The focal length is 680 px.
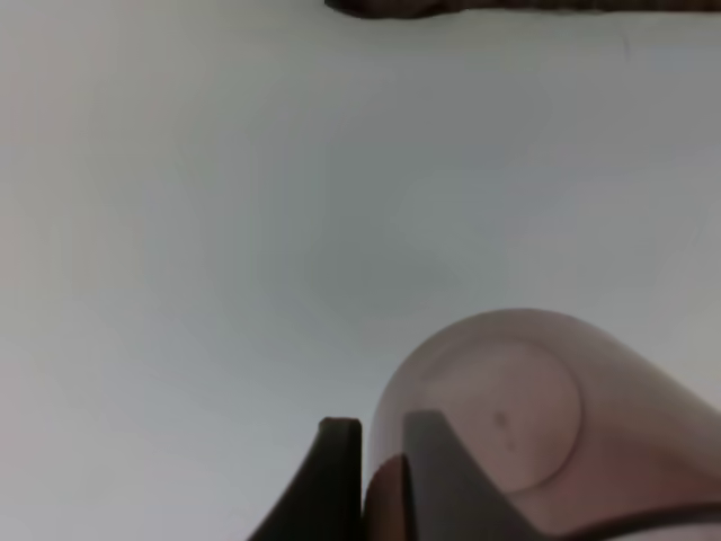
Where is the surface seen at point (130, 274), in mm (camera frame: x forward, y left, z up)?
(220, 76, 0)

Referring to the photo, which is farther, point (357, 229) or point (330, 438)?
point (357, 229)

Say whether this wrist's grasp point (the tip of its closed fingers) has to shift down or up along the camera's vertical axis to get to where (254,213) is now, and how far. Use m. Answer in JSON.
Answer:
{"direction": "up", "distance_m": 0.050}

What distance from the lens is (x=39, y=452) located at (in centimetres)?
22.4

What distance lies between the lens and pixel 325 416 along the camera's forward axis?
228 mm

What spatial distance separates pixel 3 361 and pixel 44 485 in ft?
0.140

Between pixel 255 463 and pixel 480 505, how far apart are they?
0.499 feet

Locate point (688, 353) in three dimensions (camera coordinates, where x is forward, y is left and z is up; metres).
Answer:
(0.232, -0.108, -0.026)

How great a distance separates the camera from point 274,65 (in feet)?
0.708

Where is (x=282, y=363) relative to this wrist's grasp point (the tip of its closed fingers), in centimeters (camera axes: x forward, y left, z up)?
(10.2, 3.1, 0.1)

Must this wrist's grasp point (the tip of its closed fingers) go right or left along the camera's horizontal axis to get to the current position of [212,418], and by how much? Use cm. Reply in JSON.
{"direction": "left", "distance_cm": 5.4}

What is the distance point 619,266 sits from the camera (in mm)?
228

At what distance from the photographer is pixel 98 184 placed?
0.217 metres

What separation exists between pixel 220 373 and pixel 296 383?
25 mm

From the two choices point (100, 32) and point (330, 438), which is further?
point (100, 32)

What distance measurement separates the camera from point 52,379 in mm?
222

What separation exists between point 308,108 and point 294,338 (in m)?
0.074

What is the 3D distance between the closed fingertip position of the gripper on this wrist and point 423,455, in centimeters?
2.2

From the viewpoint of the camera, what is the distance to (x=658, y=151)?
22.5 centimetres

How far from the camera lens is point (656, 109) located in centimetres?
22.4

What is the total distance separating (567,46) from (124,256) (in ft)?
0.513

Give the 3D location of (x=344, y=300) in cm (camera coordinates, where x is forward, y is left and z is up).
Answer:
(22.4, 0.7, -0.8)

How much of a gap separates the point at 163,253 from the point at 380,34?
0.098 metres

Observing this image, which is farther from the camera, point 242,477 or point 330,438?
point 242,477

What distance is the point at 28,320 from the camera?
22.0 cm
